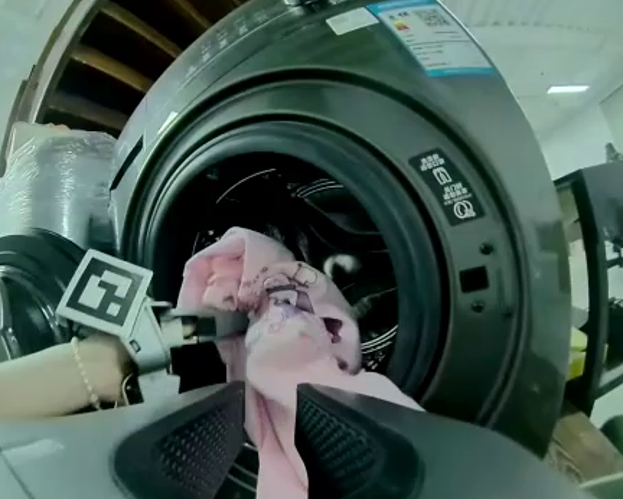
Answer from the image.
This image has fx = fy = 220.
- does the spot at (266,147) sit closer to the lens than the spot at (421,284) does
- No
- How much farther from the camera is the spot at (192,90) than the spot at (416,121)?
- ~65mm
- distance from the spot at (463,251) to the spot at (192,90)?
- ~313mm
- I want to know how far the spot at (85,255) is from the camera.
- ~126mm
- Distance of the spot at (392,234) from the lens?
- ~160mm
